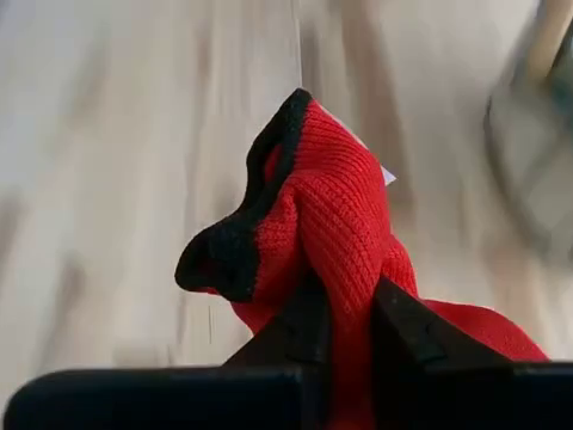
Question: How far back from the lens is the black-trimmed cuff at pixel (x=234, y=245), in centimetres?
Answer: 9.4 cm

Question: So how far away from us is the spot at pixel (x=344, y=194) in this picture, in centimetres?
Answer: 9.3 cm

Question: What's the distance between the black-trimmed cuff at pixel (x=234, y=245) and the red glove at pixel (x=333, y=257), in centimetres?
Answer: 2.4 cm

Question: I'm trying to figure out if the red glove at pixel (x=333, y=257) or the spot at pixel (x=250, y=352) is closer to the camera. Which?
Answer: The spot at pixel (x=250, y=352)

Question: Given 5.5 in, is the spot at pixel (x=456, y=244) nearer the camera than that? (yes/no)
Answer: No

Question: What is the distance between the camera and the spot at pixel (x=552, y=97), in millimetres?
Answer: 232 mm

